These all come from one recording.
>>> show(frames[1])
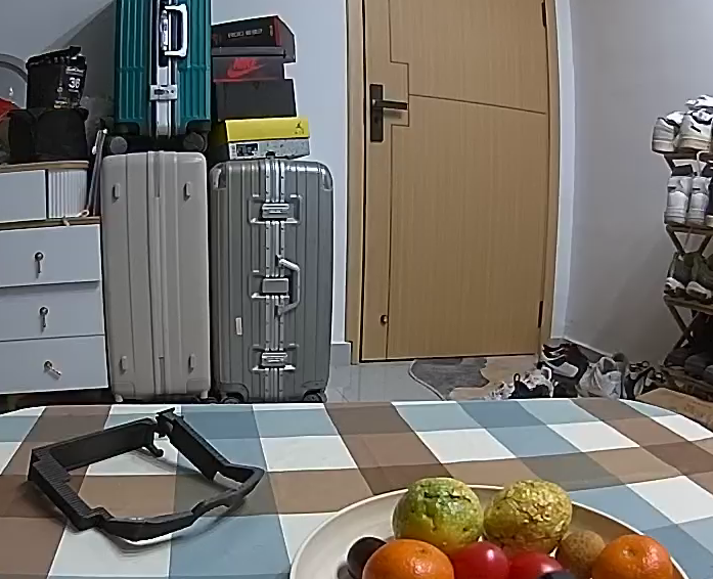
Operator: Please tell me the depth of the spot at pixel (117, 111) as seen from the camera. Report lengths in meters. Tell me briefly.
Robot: It's roughly 1.91 metres from the lens.
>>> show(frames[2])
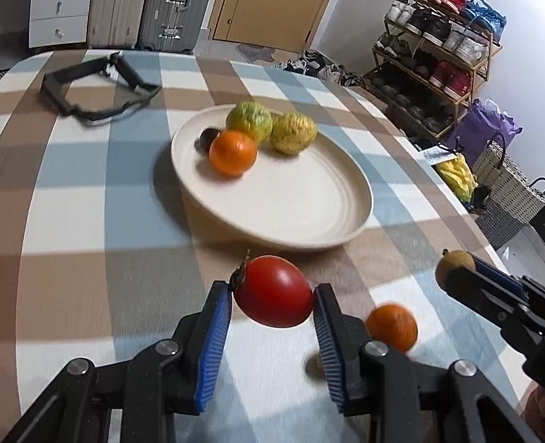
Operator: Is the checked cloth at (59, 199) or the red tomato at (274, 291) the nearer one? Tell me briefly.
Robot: The nearer one is the red tomato.
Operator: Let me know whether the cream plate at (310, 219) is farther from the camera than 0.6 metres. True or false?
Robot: false
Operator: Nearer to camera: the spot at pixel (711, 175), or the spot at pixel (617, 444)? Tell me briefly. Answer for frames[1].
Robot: The nearer one is the spot at pixel (617, 444).
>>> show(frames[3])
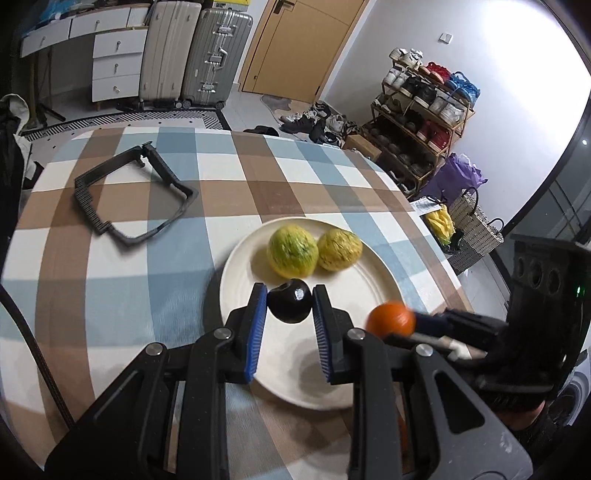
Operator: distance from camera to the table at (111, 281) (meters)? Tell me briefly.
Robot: Approximately 0.19 metres.
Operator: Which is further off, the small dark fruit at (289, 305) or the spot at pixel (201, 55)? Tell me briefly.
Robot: The spot at pixel (201, 55) is the farther one.
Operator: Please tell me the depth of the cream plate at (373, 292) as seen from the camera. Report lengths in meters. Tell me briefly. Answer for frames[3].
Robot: The camera is 0.31 metres from the cream plate at (373, 292).
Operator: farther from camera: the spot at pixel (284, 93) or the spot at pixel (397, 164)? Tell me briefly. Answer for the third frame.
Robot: The spot at pixel (284, 93) is further.
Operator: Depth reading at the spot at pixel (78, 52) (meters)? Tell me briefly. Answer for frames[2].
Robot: About 0.45 metres.
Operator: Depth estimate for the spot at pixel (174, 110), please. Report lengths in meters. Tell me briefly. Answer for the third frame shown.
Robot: Its depth is about 1.39 metres.
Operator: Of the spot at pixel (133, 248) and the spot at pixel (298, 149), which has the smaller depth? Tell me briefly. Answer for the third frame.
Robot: That's the spot at pixel (133, 248).
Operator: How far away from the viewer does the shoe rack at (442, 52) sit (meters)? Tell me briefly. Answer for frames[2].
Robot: It's about 1.53 metres away.
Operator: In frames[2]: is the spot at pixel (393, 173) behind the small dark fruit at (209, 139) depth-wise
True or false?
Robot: true
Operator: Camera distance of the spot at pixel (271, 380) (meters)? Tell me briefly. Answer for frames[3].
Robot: It's roughly 0.18 metres from the lens.
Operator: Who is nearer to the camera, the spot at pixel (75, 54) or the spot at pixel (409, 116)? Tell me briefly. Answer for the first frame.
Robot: The closer one is the spot at pixel (75, 54).
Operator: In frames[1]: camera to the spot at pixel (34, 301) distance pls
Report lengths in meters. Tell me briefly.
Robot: I'd say 1.88 metres.
